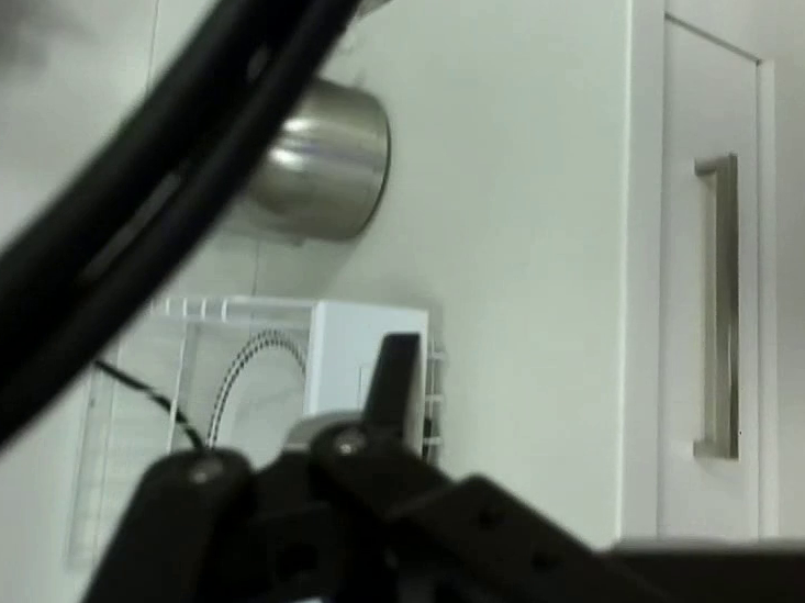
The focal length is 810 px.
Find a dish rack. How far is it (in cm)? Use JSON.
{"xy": [226, 363], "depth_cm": 99.9}
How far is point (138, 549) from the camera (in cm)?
9.2
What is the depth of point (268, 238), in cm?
102.5
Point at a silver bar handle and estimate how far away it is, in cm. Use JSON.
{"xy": [719, 445], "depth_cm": 61.3}
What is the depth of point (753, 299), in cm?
67.4
